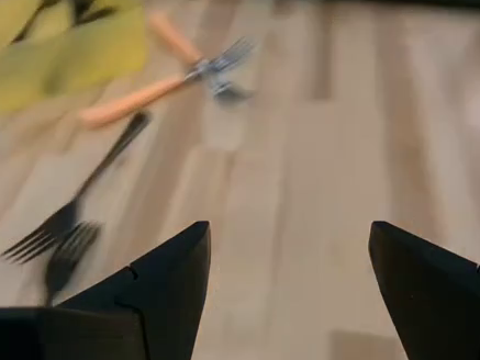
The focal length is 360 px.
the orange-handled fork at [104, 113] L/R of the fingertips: Left.
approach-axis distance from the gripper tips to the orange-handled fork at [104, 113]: 248 mm.
